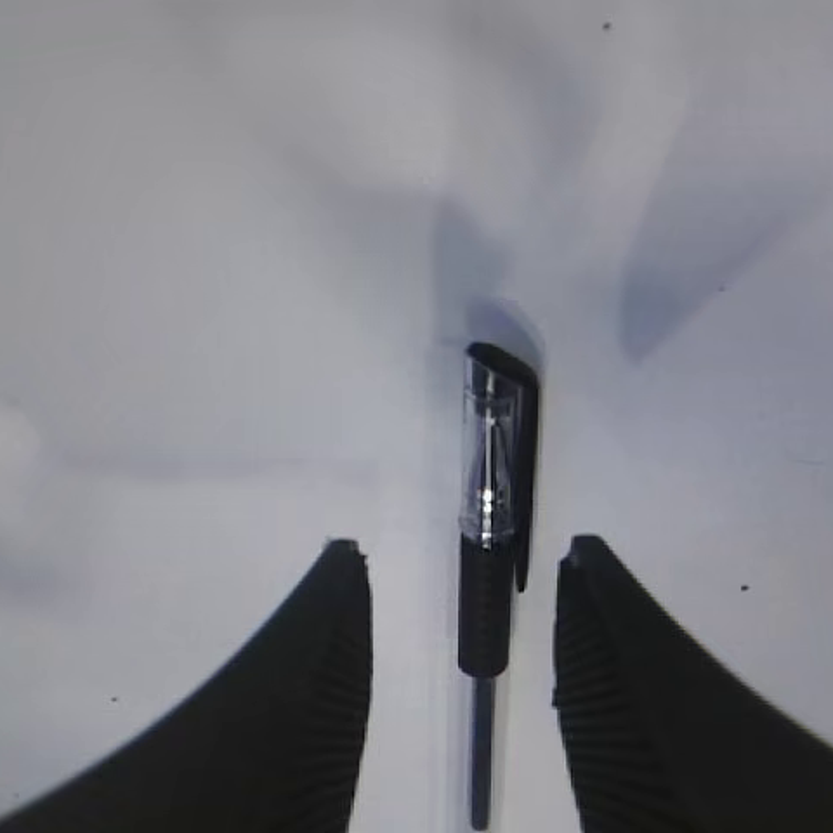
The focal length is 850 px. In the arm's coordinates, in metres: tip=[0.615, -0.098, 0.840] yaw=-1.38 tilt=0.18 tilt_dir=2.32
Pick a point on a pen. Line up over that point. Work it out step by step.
Pen: at (493, 504)
Where the gripper would land: (482, 438)
Error right in the picture ≈ 0.003 m
Error up in the picture ≈ -0.013 m
Picture right, in the arm's axes = (cos(yaw), sin(yaw)) = (cos(-1.38), sin(-1.38)) = (0.190, -0.982)
Picture up, in the arm's axes = (-sin(yaw), cos(yaw)) = (0.982, 0.190)
Move = error right × picture right + error up × picture up = 0.003 × (0.190, -0.982) + (-0.013) × (0.982, 0.190) = (-0.012, -0.005) m
Goal = tip + move = (0.615, -0.098) + (-0.012, -0.005) = (0.603, -0.103) m
Length of the move = √((-0.012)² + (-0.005)²) = 0.013 m
Lined up to begin with (within 0.02 m)? 0.013 < 0.02, so yes
